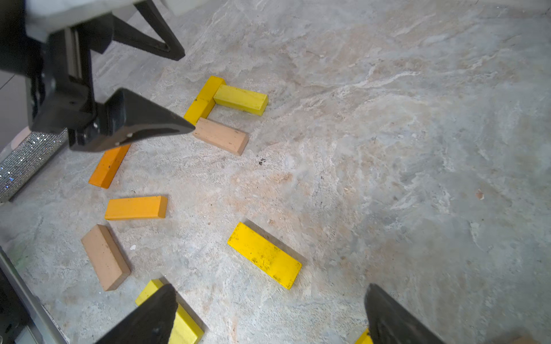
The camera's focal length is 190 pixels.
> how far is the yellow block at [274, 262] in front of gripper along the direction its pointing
10.1 centimetres
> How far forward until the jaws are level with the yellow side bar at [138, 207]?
17.8 centimetres
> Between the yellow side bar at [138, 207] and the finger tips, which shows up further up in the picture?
the yellow side bar at [138, 207]
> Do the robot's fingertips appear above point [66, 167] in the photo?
no
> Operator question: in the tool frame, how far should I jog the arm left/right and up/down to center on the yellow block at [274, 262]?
0.7 centimetres to the right / 9.1 centimetres down
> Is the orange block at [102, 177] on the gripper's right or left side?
left
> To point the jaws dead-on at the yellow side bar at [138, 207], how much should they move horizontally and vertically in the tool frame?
19.3 centimetres to the left / 7.2 centimetres down
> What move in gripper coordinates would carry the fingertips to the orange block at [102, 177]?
27.7 centimetres to the left / 4.9 centimetres down / 22.7 centimetres forward
